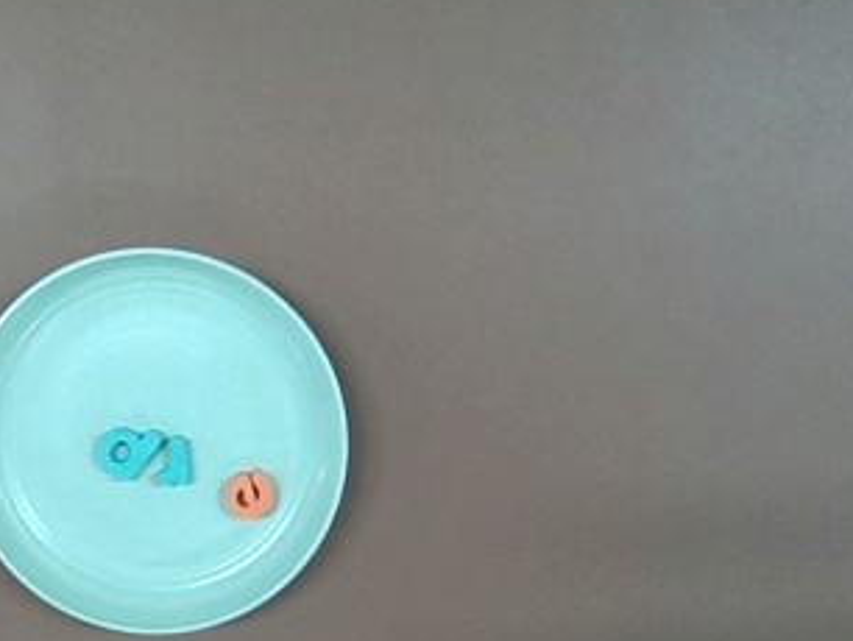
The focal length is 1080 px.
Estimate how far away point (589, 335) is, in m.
0.562
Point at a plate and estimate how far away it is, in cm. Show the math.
Location: (146, 377)
Endpoints: (153, 249), (153, 634)
Apparent size = 634 - 249 = 385 px
Physical size ≈ 20.0 cm
Depth = focal length * physical size / apparent size = 1080 * 20.0 / 385 = 56.1 cm
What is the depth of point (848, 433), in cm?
56.9
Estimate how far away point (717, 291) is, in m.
0.557
